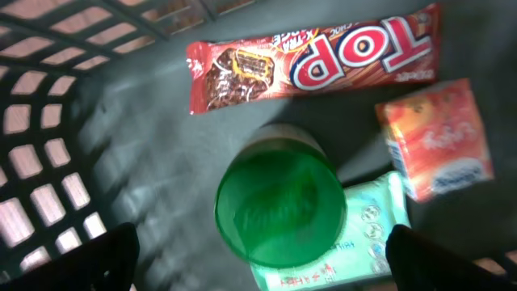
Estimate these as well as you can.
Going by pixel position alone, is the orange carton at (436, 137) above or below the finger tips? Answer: The orange carton at (436, 137) appears above the finger tips in the frame.
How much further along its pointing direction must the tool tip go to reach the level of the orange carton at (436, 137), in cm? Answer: About 8.5 cm, forward only.
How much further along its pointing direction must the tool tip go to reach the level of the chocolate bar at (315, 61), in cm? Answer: About 11.5 cm, forward only.
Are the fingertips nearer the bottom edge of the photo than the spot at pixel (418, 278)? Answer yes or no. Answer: No.
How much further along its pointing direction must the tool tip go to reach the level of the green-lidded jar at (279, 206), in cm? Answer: About 3.0 cm, forward only.
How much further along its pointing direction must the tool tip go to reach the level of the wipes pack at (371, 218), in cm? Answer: About 7.7 cm, forward only.
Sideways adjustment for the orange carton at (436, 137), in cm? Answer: Should be 11.6 cm right.
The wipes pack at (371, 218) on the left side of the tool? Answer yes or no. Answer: No.
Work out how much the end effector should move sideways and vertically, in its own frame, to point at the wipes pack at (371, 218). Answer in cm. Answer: The gripper should go 8.2 cm right and 5.9 cm down.
